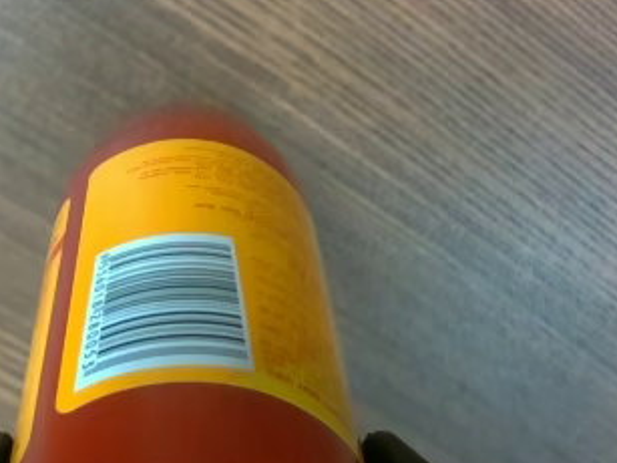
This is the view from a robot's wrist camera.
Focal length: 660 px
Is the spot at (x=547, y=39) or the spot at (x=280, y=417) the nearer one?
A: the spot at (x=280, y=417) B: the spot at (x=547, y=39)
-> A
Given the spot at (x=316, y=260) and the spot at (x=350, y=55), return the one farther from the camera.
A: the spot at (x=350, y=55) B: the spot at (x=316, y=260)
-> A
Roughly how much farther back than the spot at (x=75, y=47) is the spot at (x=362, y=184)?
A: 3 centimetres B: 5 centimetres C: 2 centimetres
-> A
Estimate how far from the lens the spot at (x=220, y=174) is.
A: 6 centimetres B: 19 centimetres C: 3 centimetres D: 11 centimetres
-> D
